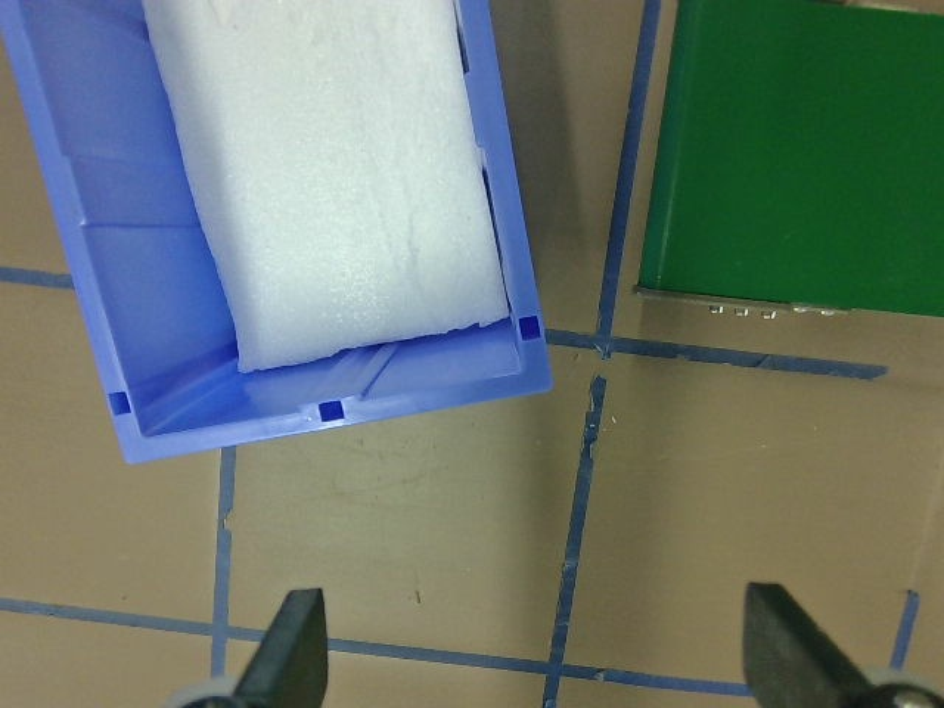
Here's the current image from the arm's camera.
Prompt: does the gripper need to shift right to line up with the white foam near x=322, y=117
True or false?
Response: false

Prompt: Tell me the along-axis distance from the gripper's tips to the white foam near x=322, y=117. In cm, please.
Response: about 25.1cm

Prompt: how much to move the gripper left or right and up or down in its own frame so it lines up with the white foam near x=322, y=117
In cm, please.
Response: left: 10.2cm and up: 16.7cm

